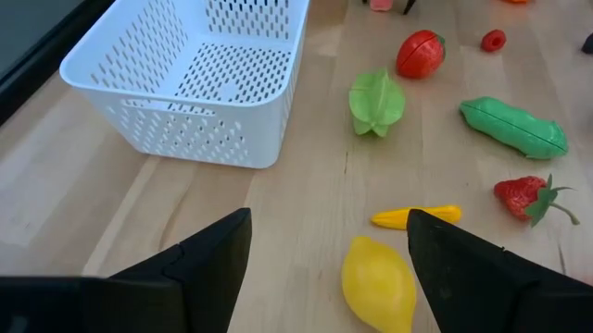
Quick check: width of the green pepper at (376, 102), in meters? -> 0.049 m
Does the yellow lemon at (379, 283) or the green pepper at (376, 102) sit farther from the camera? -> the green pepper
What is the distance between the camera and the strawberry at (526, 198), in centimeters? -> 22.0 cm
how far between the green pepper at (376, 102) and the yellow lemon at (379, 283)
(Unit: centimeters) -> 14.4 cm
